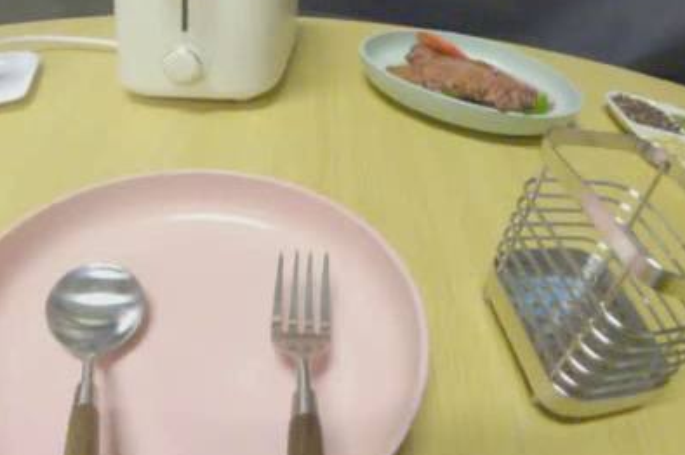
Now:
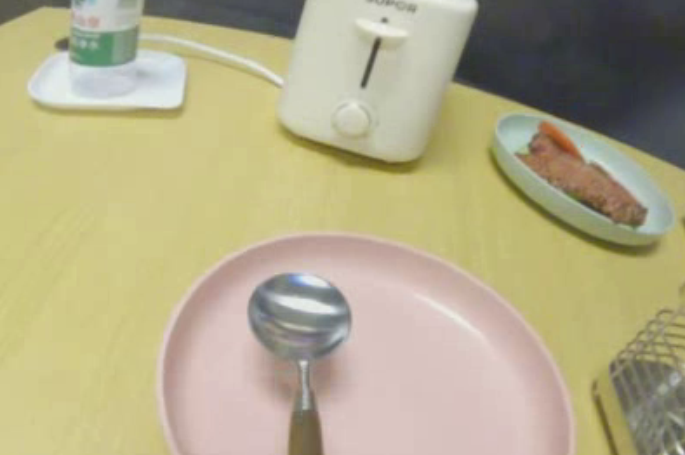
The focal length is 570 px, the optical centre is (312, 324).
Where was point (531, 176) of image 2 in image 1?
[402, 84]
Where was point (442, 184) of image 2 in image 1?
[303, 111]
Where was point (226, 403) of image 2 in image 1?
[27, 365]
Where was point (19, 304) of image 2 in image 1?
out of view
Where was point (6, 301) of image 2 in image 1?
out of view
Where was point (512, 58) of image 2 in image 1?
out of view
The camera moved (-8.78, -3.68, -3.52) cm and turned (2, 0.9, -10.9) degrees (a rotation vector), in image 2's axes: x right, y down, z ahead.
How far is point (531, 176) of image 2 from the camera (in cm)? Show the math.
In image 1: (402, 84)
Lens distortion: too large to triangulate
Depth ≈ 45.1 cm
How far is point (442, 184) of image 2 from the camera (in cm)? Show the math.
In image 1: (303, 111)
Lens distortion: too large to triangulate
Depth ≈ 45.4 cm
